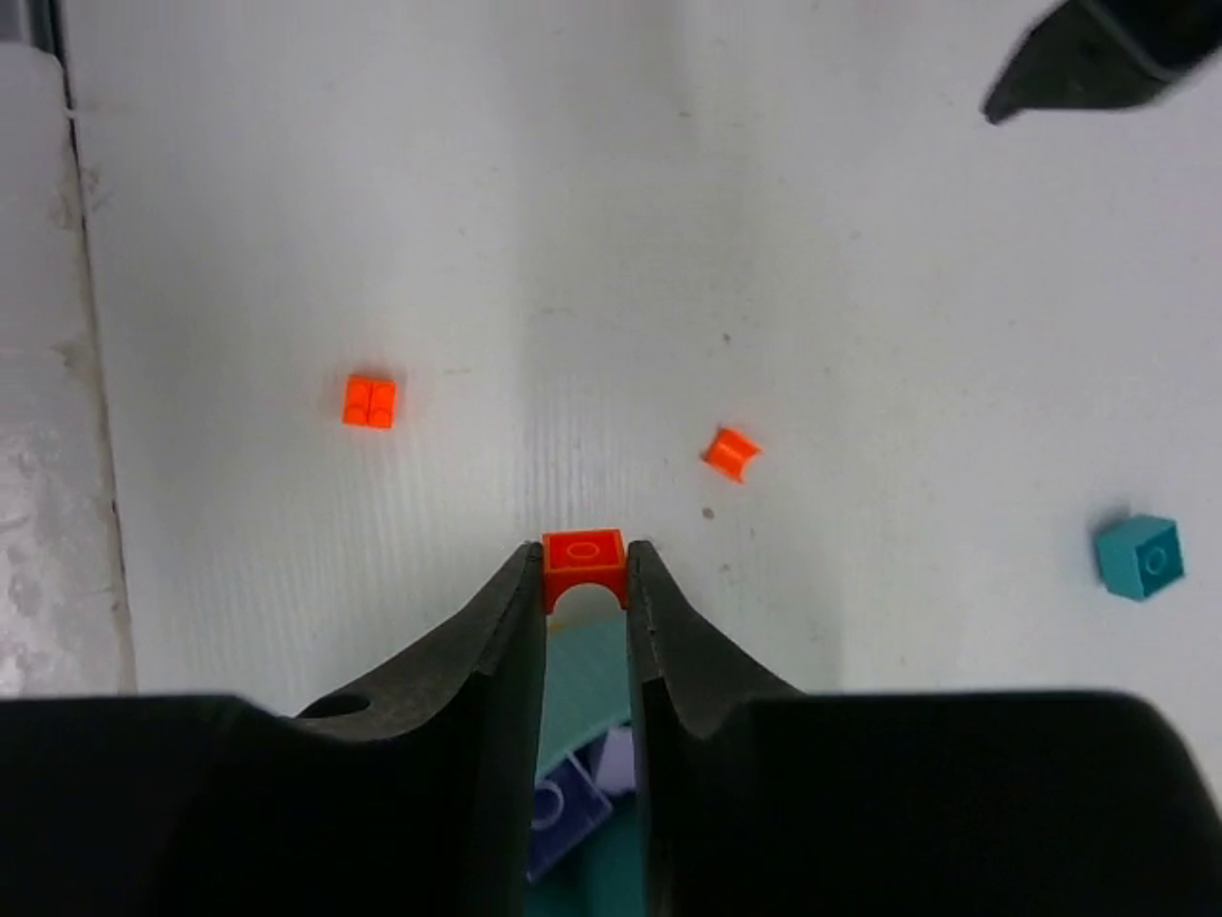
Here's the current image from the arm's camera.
(1) Hey, how wide's the orange two-stud brick near x=371, y=396?
Solution: It measures about 0.6 in.
(2) Need depth of the orange two-stud brick near x=371, y=396 from the camera.
Solution: Roughly 9.8 in.
